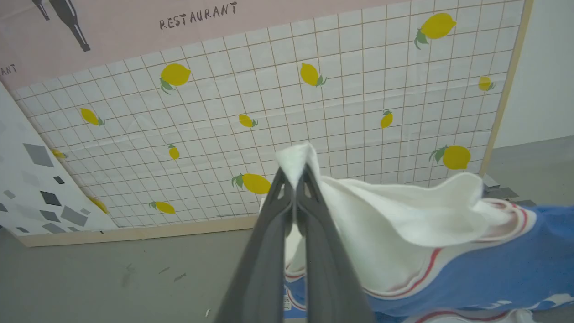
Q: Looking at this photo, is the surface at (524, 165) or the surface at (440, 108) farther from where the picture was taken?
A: the surface at (524, 165)
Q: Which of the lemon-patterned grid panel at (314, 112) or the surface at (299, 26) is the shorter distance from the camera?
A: the surface at (299, 26)
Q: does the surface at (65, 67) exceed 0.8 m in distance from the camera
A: no
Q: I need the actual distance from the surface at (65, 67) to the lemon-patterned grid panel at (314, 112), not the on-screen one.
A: 0.617 m
